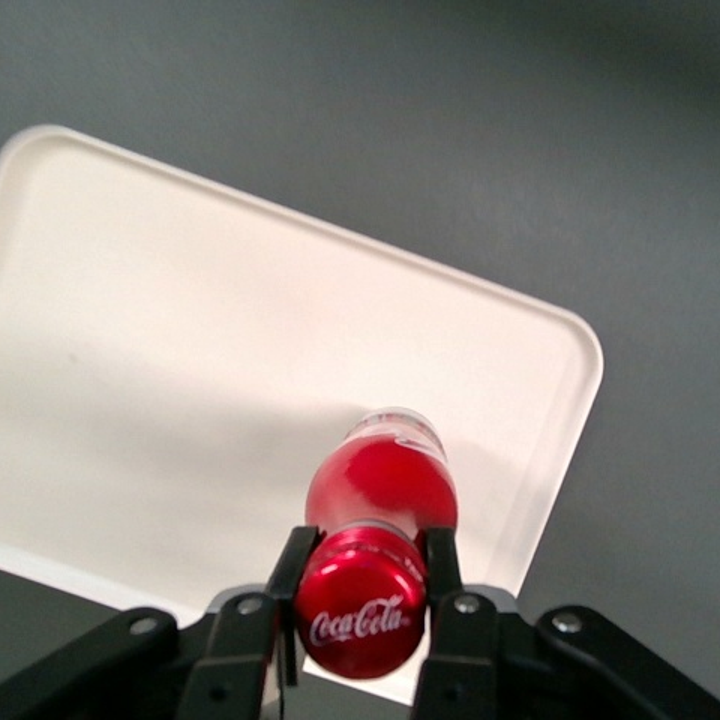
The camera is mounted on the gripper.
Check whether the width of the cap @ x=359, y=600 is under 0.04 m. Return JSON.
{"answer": true}
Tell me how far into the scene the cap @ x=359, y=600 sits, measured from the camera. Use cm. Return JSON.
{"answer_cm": 11.4}
